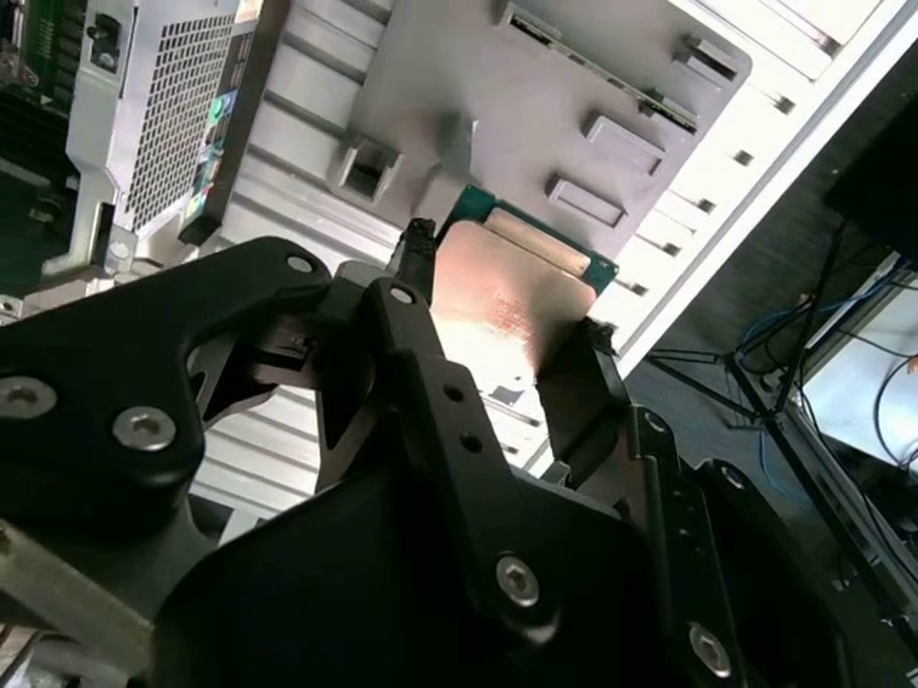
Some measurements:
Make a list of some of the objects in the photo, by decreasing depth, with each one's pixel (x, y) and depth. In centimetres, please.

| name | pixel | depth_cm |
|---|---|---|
| black metal frame | [769, 419] | 113.5 |
| black monitor | [878, 192] | 112.6 |
| green circuit board | [42, 37] | 34.4 |
| perforated metal panel | [191, 56] | 27.3 |
| green circuit board | [475, 202] | 13.4 |
| black metal frame | [422, 556] | 6.8 |

